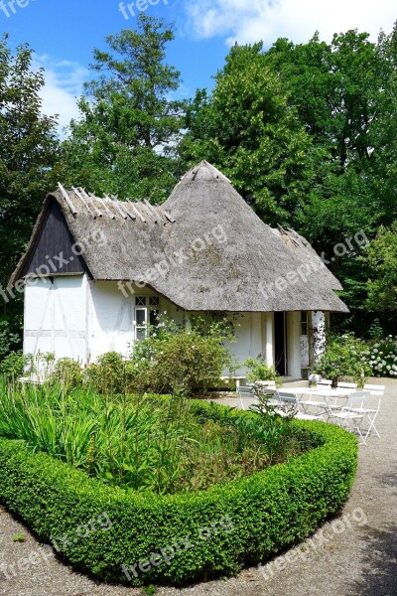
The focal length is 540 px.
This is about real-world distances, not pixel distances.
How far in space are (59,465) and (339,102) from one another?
29278 millimetres

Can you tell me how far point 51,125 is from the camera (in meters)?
20.6

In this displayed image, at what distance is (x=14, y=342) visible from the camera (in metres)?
19.1

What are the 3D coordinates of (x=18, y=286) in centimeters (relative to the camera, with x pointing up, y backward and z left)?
(38, -1819, 607)

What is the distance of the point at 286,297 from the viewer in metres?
16.5

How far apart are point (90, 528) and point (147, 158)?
30141 mm

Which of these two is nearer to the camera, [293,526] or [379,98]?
[293,526]

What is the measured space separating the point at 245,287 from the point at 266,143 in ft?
39.7

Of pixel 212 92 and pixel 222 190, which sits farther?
pixel 212 92

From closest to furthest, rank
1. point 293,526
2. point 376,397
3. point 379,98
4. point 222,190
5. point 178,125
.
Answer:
point 293,526, point 376,397, point 222,190, point 379,98, point 178,125

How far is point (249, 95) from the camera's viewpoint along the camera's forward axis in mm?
26281

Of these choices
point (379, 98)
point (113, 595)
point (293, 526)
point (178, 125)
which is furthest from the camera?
point (178, 125)

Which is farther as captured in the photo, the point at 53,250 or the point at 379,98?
the point at 379,98

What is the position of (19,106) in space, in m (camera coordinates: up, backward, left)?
(7.19, -20.33, 6.74)

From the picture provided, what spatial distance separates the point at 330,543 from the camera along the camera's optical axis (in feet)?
18.5

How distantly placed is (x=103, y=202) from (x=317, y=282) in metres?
7.83

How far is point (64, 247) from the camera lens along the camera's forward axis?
16031mm

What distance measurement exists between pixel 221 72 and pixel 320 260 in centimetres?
1592

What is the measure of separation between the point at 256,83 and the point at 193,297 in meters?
15.2

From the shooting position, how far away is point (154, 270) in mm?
16375

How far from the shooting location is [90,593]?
185 inches

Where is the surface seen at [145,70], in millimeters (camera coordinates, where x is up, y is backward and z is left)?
(15778, -37406, 3678)

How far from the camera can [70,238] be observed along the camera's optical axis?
15.7 m
